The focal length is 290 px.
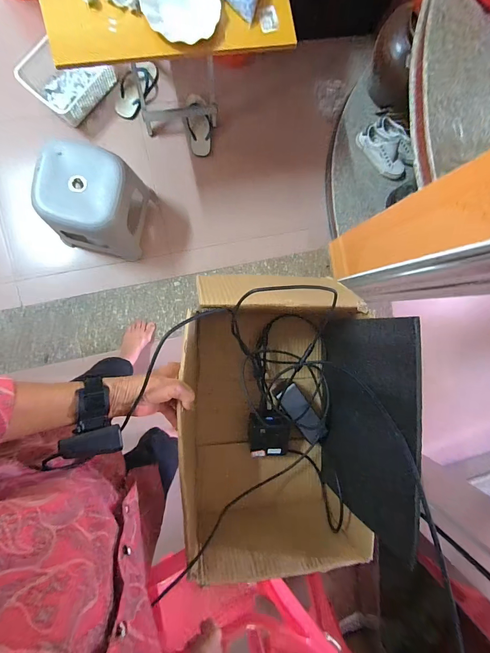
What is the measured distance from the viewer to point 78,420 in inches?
14.55

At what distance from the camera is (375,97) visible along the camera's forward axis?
1.21 metres

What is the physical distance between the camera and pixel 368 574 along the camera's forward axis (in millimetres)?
1371

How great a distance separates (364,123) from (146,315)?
1.24 m

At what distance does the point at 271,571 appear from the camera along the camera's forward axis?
1.527ft

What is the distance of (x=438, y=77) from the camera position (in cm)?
73.9

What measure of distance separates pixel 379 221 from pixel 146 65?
1.10 meters

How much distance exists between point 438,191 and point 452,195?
0.145 ft

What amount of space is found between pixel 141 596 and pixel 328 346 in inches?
18.26

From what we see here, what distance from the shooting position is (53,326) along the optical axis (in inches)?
47.14

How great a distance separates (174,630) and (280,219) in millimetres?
1764

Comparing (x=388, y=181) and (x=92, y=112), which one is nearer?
(x=92, y=112)

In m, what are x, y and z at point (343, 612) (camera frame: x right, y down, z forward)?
(0.455, 1.323, 1.361)

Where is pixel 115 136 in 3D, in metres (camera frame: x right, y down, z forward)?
(-0.515, -0.759, 1.173)

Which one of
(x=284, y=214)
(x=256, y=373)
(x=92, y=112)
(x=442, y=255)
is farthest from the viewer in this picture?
(x=284, y=214)

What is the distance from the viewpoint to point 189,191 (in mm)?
1243

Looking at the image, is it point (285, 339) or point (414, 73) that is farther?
point (414, 73)

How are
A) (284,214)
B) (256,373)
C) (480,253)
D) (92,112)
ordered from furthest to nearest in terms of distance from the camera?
(284,214) > (92,112) > (480,253) > (256,373)

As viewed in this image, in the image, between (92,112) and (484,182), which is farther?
(92,112)

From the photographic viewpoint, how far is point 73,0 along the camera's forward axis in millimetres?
678

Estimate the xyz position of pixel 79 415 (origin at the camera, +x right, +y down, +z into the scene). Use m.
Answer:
(-0.207, 0.111, 0.369)

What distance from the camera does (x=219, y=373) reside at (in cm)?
60.9

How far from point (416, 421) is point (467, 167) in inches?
23.25
